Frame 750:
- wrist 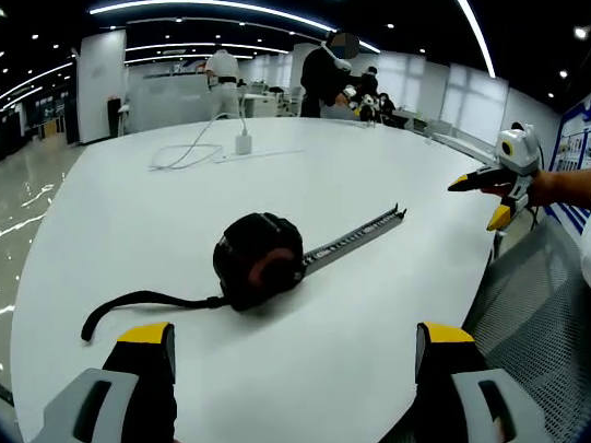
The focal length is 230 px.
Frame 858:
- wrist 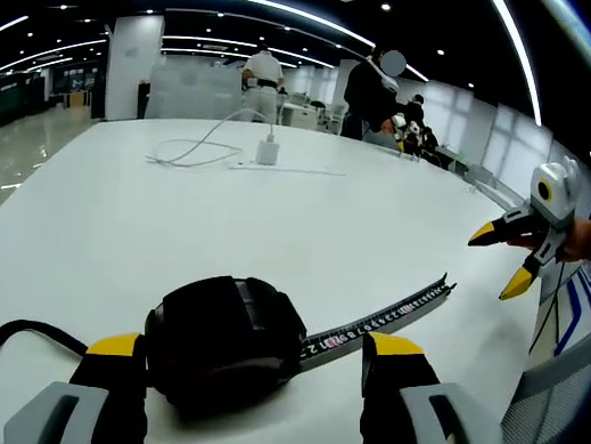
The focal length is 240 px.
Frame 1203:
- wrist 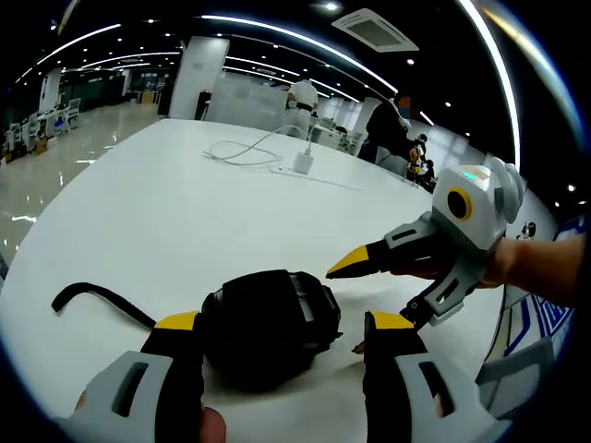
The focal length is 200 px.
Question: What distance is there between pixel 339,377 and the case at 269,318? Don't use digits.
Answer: One hundred fourteen millimetres.

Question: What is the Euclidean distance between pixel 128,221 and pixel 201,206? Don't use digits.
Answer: One hundred eleven millimetres.

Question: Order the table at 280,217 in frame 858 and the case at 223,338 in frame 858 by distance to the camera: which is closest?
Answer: The case.

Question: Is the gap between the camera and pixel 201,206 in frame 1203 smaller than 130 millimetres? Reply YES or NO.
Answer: NO.

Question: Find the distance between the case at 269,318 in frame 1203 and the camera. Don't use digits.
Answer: Eighty-three millimetres.

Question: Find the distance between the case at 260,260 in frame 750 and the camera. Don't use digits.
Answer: One hundred eighty-three millimetres.

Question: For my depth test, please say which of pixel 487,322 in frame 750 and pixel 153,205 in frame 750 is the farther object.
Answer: Pixel 153,205 in frame 750.

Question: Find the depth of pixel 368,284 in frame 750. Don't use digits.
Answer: Two hundred fifty-nine millimetres.

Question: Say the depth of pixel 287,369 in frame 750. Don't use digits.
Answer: One hundred sixty-six millimetres.

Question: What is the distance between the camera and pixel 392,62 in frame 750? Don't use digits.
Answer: Four thousand seven hundred sixty-nine millimetres.

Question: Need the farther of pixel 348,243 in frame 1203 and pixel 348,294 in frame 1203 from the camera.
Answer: Pixel 348,243 in frame 1203.

